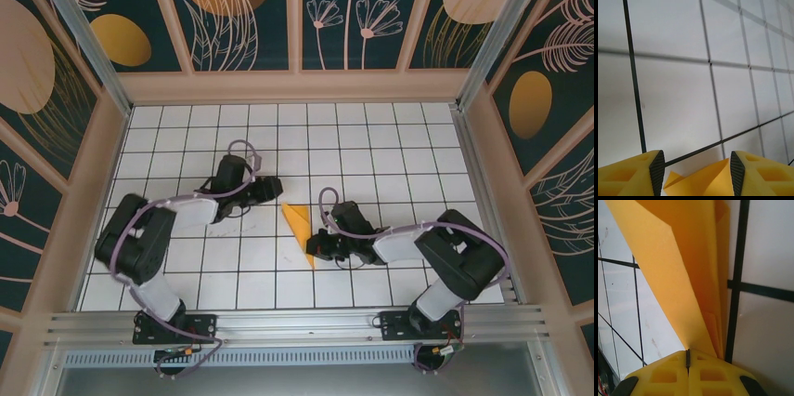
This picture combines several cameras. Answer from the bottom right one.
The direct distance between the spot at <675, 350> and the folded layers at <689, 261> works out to 7.2 centimeters.
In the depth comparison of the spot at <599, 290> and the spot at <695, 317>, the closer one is the spot at <695, 317>.
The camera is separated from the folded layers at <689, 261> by 6.8 centimeters.
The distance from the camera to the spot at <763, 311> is 6.4 centimeters.
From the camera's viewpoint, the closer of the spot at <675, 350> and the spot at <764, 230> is the spot at <764, 230>.
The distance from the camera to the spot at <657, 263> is 7.8 centimeters.
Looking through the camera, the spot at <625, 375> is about 22.9 centimeters away.
